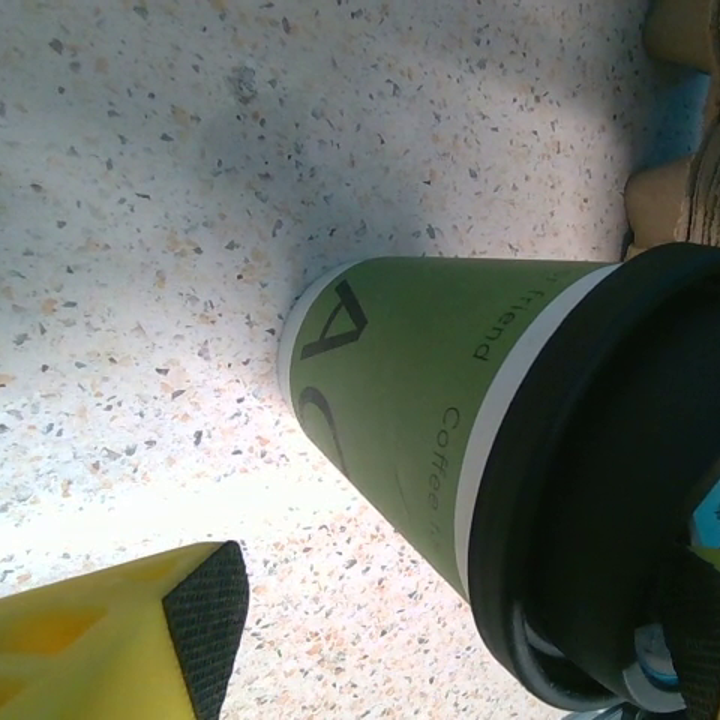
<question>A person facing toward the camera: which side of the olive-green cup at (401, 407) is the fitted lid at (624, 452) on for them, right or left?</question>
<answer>Left</answer>
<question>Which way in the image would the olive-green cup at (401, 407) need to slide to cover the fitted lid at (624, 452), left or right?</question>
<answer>Right</answer>
